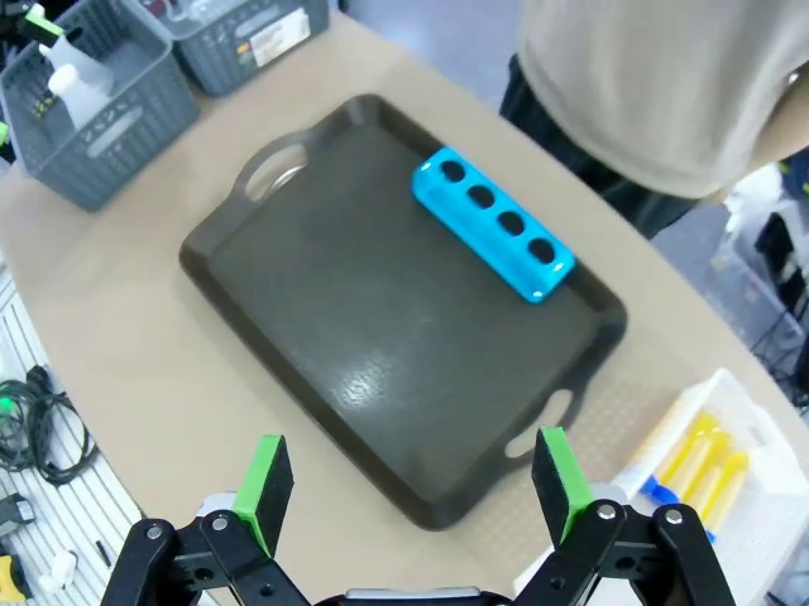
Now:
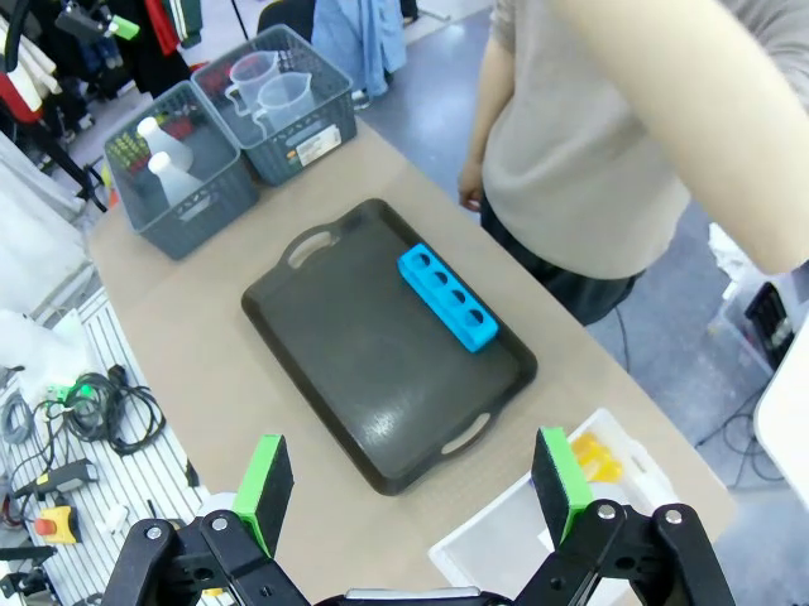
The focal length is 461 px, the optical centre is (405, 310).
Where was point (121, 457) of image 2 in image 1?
[57, 488]
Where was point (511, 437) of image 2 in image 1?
[597, 417]
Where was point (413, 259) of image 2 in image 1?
[437, 171]
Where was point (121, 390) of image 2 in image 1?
[46, 400]
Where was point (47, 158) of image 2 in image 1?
out of view
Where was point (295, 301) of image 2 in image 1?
[259, 248]
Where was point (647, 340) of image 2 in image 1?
hidden
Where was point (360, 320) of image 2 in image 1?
[362, 267]
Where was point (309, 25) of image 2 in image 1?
out of view
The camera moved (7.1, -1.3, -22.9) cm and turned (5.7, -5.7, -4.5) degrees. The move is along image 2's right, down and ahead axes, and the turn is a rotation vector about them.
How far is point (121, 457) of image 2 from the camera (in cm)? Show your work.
In image 1: (57, 488)
Lens distortion: too large to triangulate
Depth by eye: about 77.9 cm
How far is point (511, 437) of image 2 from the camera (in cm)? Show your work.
In image 1: (597, 417)
Lens distortion: too large to triangulate
Depth by eye: about 61.4 cm
